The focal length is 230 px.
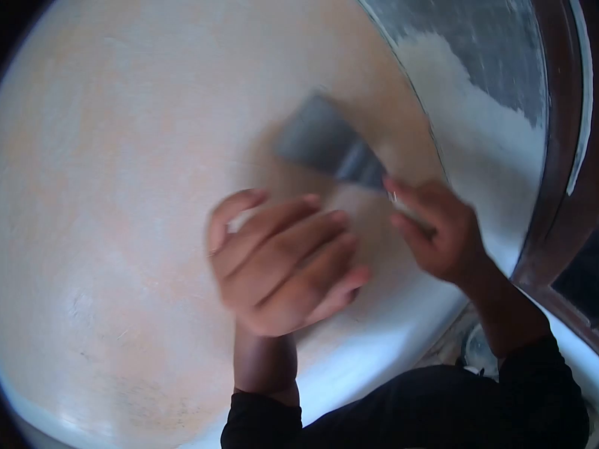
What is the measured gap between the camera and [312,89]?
0.649 feet

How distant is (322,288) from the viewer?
12.3 centimetres

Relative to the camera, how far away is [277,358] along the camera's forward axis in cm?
26.0

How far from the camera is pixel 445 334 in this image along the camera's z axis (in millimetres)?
1059

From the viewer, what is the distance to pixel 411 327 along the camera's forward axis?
2.081 feet

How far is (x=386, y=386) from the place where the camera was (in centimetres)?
38.0

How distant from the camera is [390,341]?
594 mm

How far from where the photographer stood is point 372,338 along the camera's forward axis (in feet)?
1.692

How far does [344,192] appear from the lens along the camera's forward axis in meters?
0.275
